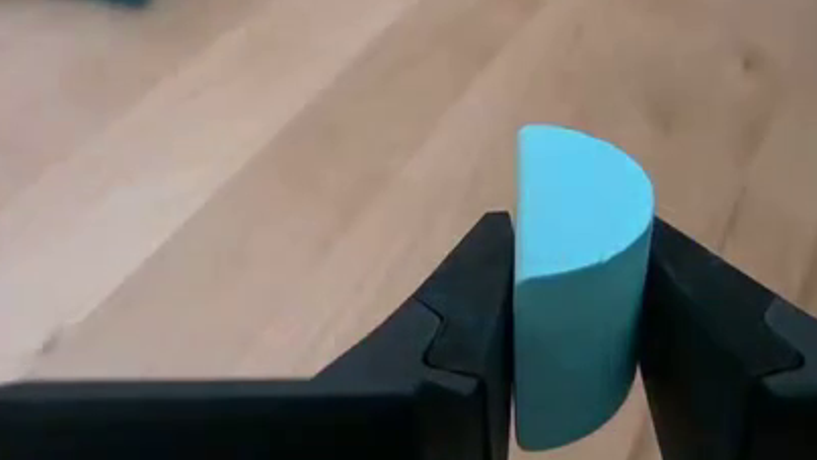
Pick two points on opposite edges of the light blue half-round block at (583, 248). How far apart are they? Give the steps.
Actual span ≈ 4.2 cm
Edges: (577, 440), (587, 134)
Apparent span = sqrt((587 - 577)^2 + (440 - 134)^2) = 306 px
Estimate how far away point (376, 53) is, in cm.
29.7
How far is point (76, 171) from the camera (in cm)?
23.0
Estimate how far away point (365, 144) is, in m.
0.28
